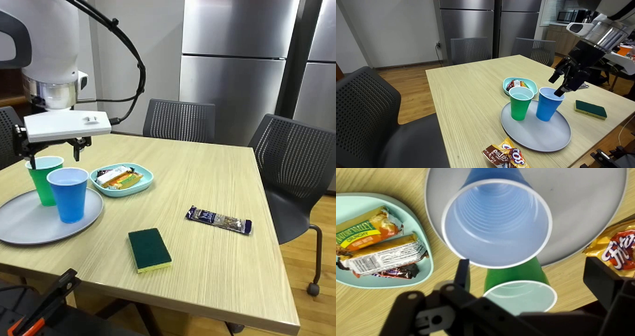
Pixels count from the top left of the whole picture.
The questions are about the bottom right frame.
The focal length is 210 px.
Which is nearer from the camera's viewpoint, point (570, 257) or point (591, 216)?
point (591, 216)

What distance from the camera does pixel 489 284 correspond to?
0.26m

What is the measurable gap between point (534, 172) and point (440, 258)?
0.21m

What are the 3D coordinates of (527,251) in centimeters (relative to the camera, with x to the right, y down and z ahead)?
(4.2, -0.1, 21.4)

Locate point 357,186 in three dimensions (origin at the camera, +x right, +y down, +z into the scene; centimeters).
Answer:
(-16.7, -8.7, 27.6)

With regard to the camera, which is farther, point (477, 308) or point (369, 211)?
point (369, 211)

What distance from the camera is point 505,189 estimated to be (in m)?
0.27

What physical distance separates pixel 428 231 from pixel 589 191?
0.24m

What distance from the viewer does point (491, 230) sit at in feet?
0.79

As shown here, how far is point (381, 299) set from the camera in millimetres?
469

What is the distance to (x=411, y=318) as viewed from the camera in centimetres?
9.2

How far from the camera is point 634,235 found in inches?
12.84

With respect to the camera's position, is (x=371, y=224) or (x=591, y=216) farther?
(x=591, y=216)

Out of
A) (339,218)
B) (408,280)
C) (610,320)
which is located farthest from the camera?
(408,280)

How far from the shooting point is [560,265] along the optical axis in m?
0.41

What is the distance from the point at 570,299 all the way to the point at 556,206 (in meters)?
0.27

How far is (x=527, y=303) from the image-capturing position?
301 millimetres

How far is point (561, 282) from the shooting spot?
17.38 inches

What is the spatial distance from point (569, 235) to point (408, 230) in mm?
254

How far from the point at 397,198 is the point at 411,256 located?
0.09 meters

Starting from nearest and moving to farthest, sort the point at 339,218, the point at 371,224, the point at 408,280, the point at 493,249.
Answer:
1. the point at 493,249
2. the point at 371,224
3. the point at 339,218
4. the point at 408,280

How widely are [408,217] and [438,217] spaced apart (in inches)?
1.73

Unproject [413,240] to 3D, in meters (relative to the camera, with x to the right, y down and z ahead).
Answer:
(-0.109, -0.018, 0.322)
